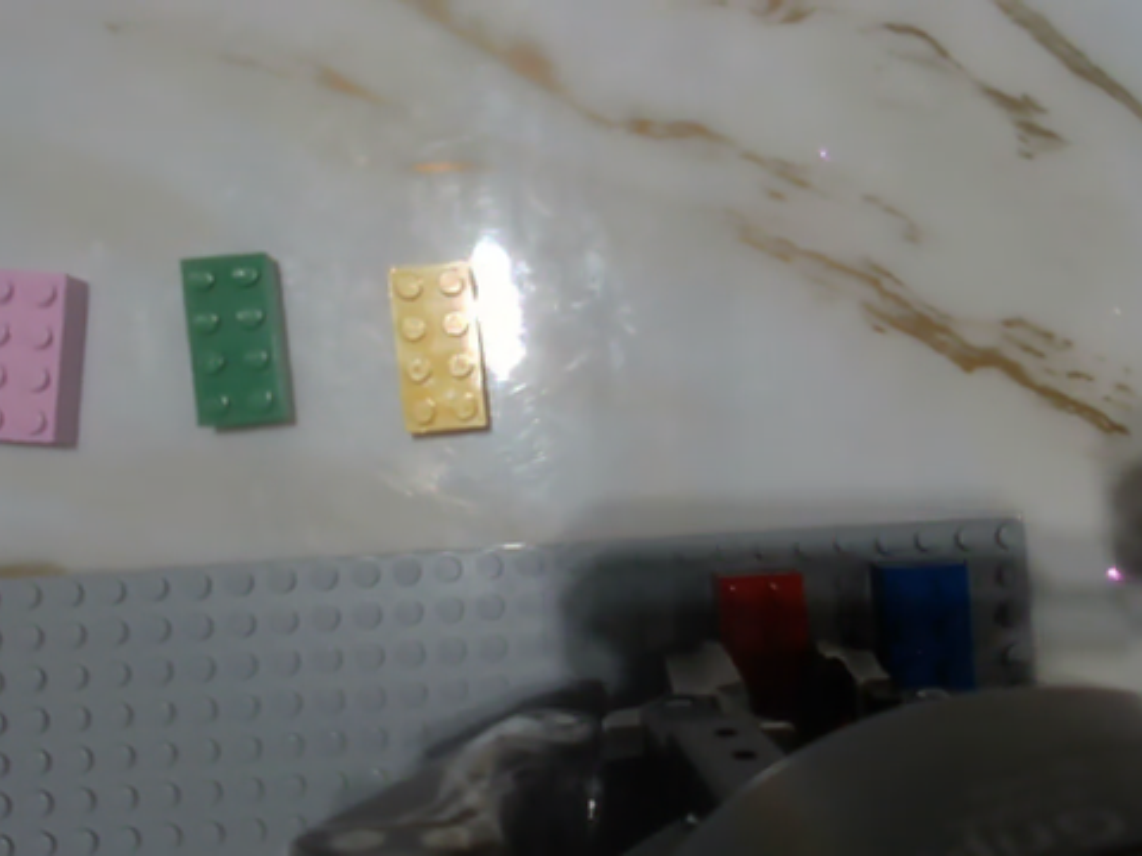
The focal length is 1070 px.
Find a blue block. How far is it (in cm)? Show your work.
Pixel: (921, 593)
Opposite edges: (879, 631), (969, 625)
Apparent span = √((969 - 879)² + (631 - 625)²) = 90 px
Real span ≈ 1.7 cm
Depth = focal length · real span / apparent span = 1070 · 1.7 / 90 = 20.2 cm
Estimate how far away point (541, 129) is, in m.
0.216
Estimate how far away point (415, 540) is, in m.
0.213
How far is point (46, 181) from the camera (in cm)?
21.1
